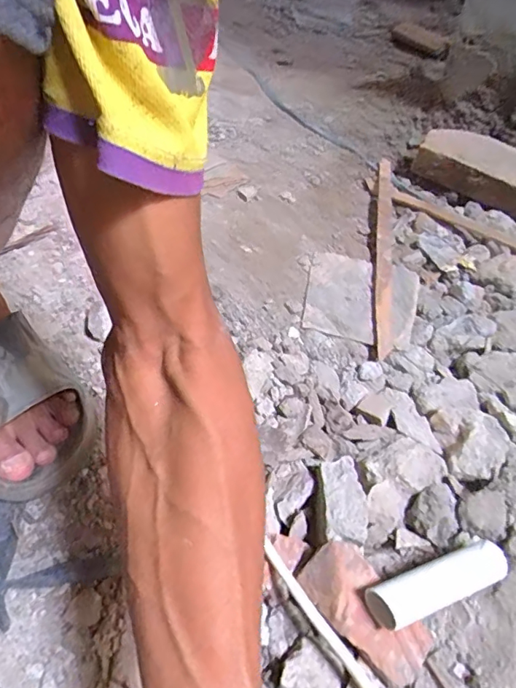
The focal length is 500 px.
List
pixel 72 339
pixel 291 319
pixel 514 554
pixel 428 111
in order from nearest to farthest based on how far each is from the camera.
pixel 514 554 → pixel 72 339 → pixel 291 319 → pixel 428 111

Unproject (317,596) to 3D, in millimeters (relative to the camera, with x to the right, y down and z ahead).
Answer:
(48, 204, 404)

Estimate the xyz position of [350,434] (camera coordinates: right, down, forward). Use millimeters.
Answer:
(97, 95, 521)

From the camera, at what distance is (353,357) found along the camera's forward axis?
60.6cm

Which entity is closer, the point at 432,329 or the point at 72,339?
the point at 72,339

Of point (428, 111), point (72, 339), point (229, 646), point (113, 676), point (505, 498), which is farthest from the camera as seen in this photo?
point (428, 111)

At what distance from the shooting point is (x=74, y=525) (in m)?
0.428

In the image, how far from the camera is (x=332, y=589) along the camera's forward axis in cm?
40.1

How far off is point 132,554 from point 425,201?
745 millimetres

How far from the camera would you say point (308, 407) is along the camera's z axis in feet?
1.796

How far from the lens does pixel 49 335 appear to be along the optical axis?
1.889 feet

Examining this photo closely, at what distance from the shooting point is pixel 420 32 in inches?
51.31

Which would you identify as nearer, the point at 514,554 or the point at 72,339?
the point at 514,554

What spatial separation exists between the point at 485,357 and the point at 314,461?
0.913ft

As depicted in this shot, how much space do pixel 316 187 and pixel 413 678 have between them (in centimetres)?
69.6

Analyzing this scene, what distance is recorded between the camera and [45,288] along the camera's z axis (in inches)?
25.08

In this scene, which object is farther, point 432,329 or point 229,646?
point 432,329

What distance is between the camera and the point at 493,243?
75.0 centimetres

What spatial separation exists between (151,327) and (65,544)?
0.262m

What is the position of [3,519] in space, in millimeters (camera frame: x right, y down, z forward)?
(-216, 149, 425)

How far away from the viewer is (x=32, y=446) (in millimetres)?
447

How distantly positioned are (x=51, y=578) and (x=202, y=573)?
8.81 inches

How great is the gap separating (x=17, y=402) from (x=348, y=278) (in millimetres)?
443
